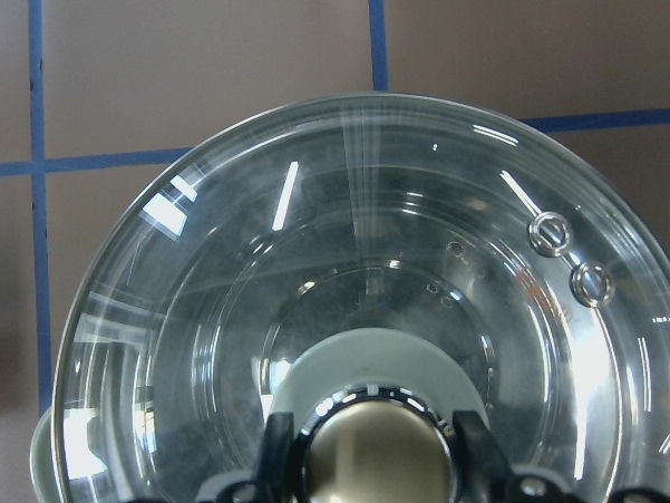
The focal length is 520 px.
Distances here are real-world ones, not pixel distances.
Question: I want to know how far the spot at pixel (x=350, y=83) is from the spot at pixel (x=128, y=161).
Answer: Around 0.161 metres, point to point.

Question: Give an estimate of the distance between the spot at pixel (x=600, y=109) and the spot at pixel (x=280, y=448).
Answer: That's roughly 0.303 metres.

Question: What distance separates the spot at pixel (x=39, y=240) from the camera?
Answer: Maybe 0.360 metres.

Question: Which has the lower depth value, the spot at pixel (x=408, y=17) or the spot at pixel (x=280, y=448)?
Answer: It's the spot at pixel (x=280, y=448).

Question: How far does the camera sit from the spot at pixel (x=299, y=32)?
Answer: It's about 0.348 metres away.

